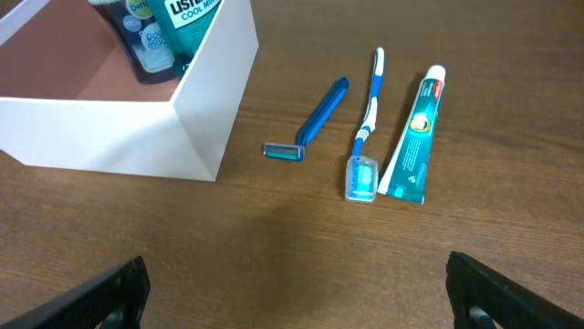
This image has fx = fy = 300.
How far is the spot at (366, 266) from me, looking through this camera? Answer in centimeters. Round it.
20 centimeters
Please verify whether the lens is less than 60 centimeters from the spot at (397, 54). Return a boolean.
true
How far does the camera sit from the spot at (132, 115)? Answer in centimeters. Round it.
19 centimeters
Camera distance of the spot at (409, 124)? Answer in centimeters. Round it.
25 centimeters
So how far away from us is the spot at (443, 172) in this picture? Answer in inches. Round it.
9 inches
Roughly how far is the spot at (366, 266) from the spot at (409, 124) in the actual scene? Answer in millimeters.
124 millimeters
